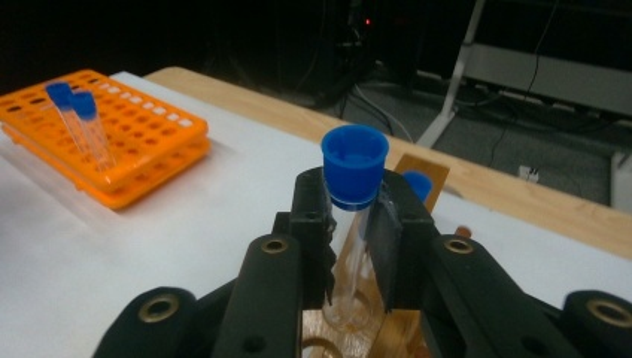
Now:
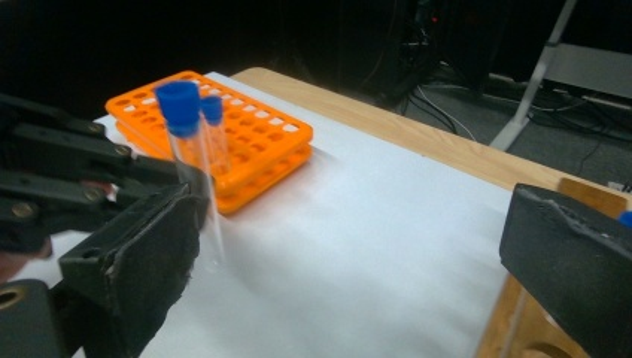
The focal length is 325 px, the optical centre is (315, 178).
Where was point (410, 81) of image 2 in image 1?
[347, 80]
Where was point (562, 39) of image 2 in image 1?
[475, 39]
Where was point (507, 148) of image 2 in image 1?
[435, 140]
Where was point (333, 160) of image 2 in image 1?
[234, 153]
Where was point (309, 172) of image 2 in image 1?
[208, 165]
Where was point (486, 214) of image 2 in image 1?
hidden
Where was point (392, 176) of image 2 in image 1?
[288, 165]
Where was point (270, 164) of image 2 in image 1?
[159, 158]
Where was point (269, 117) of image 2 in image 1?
[166, 113]
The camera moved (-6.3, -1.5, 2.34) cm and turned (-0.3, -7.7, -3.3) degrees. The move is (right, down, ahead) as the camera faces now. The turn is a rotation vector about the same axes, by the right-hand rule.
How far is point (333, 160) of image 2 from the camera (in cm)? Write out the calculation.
In image 1: (234, 153)
Lens distortion: small
Corrected for the turn = (234, 153) rotated by (0.3, 7.7, 3.3) degrees = (281, 149)
Shift in x = 281 - 333 = -52 px
Pixels from centre = 281 - 315 = -34 px
Depth = (focal length * move right - pixels from centre * move ahead) / shift = (325 * (-6.3) - (-34) * 2.34) / (-52) = (-2047.5 - (-79.56)) / (-52) = -1967.94 / (-52) = 37.8 cm
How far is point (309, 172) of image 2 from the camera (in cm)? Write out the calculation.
In image 1: (208, 165)
Lens distortion: small
Corrected for the turn = (208, 165) rotated by (0.3, 7.7, 3.3) degrees = (256, 159)
Shift in x = 256 - 309 = -53 px
Pixels from centre = 256 - 315 = -59 px
Depth = (focal length * move right - pixels from centre * move ahead) / shift = (325 * (-6.3) - (-59) * 2.34) / (-53) = (-2047.5 - (-138.06)) / (-53) = -1909.44 / (-53) = 36.0 cm
